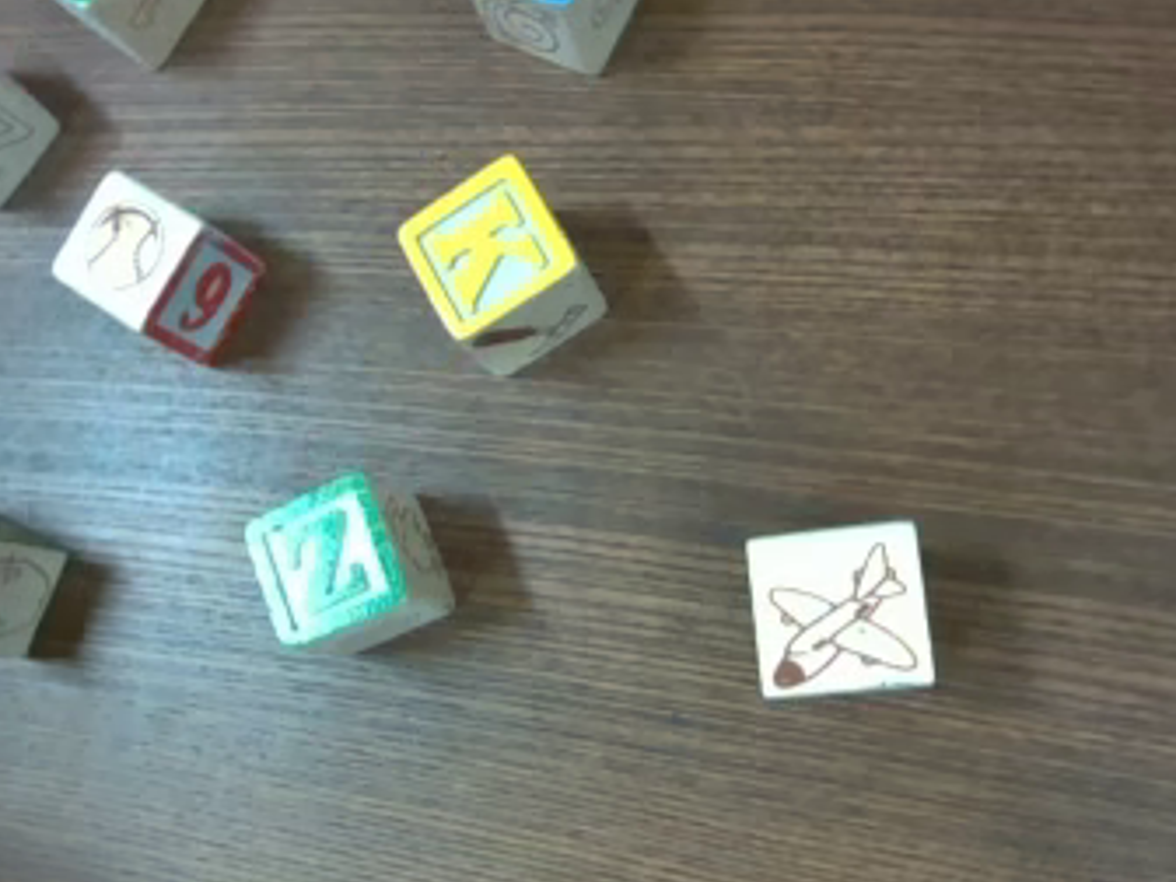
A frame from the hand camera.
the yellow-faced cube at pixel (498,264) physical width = 3.0 cm.
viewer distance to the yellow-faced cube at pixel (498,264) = 23.0 cm.
